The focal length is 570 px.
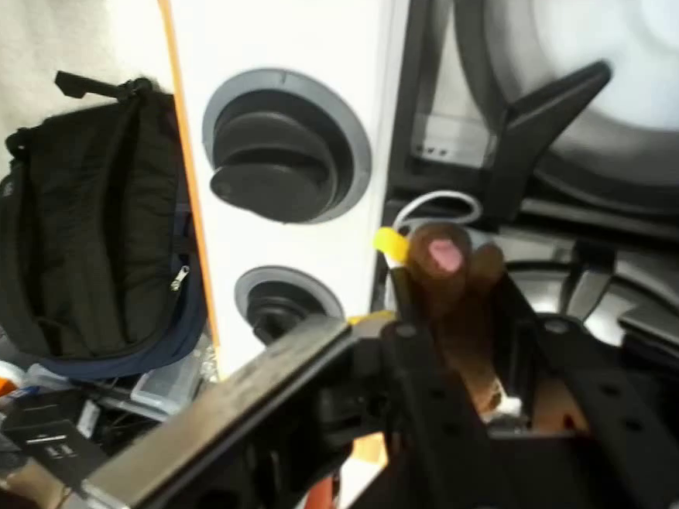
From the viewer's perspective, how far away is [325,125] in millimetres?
168

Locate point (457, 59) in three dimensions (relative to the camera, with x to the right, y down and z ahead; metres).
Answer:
(0.031, -0.052, 0.149)

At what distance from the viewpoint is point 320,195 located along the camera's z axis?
0.564 feet

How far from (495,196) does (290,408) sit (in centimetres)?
8.8

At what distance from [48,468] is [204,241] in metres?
0.823

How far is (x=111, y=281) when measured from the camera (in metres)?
0.740

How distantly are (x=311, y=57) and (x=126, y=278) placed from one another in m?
0.665

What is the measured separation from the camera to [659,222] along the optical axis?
161 millimetres

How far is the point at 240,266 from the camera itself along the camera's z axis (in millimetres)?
231

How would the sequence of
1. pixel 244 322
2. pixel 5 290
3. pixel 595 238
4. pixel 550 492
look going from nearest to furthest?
pixel 550 492 → pixel 595 238 → pixel 244 322 → pixel 5 290

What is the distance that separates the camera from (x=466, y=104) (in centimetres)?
15.7

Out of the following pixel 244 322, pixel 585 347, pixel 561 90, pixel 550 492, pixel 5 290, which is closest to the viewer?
pixel 550 492

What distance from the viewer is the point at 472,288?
151mm

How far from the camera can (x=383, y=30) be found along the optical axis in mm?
149

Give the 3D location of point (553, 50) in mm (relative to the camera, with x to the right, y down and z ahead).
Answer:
(53, -51, 138)

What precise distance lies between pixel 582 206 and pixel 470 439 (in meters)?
0.105

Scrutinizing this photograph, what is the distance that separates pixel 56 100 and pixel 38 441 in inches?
20.18

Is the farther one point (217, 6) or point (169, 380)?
point (169, 380)

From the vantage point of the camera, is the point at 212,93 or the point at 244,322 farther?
the point at 244,322

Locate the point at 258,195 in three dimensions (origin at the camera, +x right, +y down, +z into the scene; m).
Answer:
(-0.025, -0.018, 0.176)

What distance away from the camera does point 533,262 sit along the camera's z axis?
0.180 m

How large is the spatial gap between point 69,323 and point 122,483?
769 millimetres
